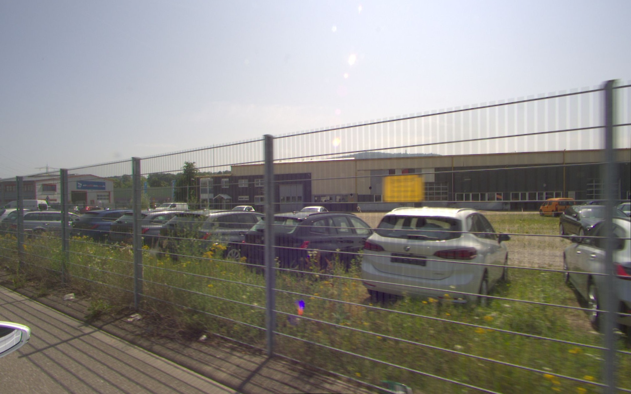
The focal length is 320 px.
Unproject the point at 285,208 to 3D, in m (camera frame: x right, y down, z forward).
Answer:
(-0.27, 0.05, 2.91)

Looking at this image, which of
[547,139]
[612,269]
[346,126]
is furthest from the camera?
[612,269]

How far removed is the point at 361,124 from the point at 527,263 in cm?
888

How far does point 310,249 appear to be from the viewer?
4.76 meters

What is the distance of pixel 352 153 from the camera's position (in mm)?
2614

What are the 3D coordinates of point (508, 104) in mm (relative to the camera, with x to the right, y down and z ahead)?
(1209, -594, 2025)

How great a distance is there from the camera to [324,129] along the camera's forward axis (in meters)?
2.73

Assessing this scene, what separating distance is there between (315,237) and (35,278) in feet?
22.5

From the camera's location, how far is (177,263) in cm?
671

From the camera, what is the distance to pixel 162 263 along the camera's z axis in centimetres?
604

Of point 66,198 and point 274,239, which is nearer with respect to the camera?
point 274,239

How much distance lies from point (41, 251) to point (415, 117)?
7.84 metres

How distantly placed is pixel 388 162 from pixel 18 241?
161 feet

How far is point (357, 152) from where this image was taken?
101 inches

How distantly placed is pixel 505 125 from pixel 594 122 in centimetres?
44

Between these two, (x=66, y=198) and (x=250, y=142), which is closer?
(x=250, y=142)

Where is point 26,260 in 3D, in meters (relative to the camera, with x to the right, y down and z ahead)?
(-6.30, 1.21, 7.02)

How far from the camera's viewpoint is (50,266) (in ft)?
20.2

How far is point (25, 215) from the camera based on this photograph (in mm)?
7198

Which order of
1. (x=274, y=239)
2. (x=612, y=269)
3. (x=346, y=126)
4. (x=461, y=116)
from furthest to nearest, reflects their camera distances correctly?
(x=612, y=269)
(x=274, y=239)
(x=346, y=126)
(x=461, y=116)

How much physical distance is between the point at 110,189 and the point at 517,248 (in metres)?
12.5

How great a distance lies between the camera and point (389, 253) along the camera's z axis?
4852 mm

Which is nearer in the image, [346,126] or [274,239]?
[346,126]
